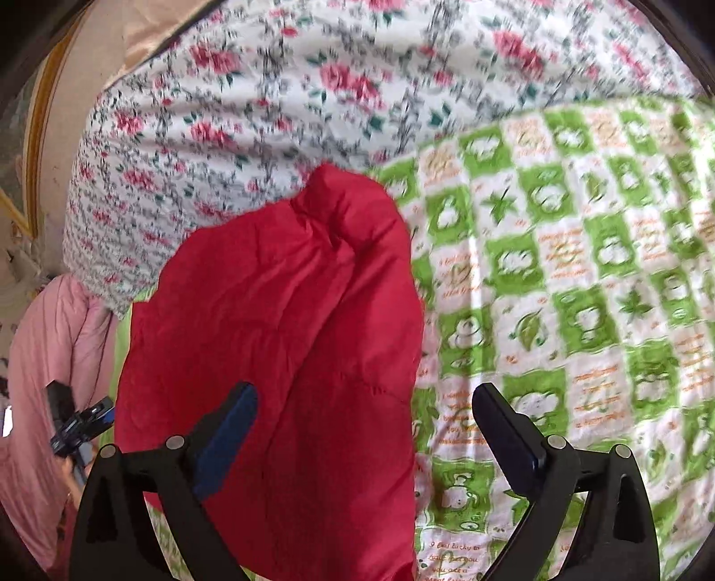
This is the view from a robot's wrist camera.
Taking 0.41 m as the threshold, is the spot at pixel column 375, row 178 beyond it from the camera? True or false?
false
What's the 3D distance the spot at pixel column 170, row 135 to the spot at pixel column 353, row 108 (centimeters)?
20.3 cm
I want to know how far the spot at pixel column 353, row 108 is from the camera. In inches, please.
7.6 in
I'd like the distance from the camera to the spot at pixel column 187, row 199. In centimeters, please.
28.3 cm
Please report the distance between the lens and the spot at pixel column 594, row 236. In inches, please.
5.2 in
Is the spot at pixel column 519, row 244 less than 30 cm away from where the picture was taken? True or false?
true
